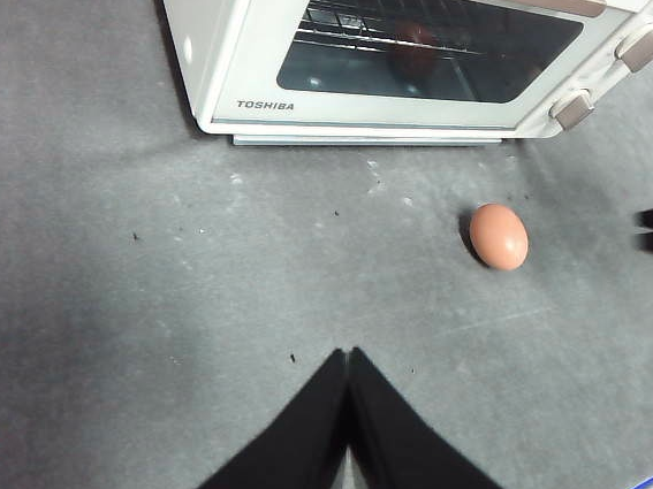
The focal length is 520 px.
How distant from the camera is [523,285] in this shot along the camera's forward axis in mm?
448

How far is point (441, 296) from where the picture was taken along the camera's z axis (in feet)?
1.33

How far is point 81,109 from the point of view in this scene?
361 millimetres

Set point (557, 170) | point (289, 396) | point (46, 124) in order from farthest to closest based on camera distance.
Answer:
point (557, 170) → point (46, 124) → point (289, 396)

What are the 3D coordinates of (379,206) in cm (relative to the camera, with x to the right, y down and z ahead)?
(4.4, -3.1, 42.7)

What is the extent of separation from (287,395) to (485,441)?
145 mm

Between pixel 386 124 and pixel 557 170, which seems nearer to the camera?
pixel 386 124

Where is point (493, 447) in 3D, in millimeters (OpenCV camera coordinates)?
(115, 140, 360)

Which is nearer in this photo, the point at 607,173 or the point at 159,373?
the point at 159,373

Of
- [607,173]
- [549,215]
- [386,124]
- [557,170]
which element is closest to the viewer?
[386,124]

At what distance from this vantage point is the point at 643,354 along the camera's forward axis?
18.31 inches

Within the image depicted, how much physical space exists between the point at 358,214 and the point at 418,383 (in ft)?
0.45

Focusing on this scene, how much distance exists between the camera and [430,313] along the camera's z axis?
0.39 metres

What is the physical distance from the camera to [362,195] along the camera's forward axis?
426 mm

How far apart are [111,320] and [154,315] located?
2.3 cm

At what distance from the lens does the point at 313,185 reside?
410 mm

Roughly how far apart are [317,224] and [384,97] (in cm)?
10.8

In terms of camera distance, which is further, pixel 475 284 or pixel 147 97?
pixel 475 284

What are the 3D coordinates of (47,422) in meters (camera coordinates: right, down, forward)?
(-0.138, 0.089, 0.269)

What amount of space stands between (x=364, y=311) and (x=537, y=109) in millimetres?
255

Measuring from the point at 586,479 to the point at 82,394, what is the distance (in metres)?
0.34

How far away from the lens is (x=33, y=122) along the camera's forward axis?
343mm

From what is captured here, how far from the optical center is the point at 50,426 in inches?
10.56
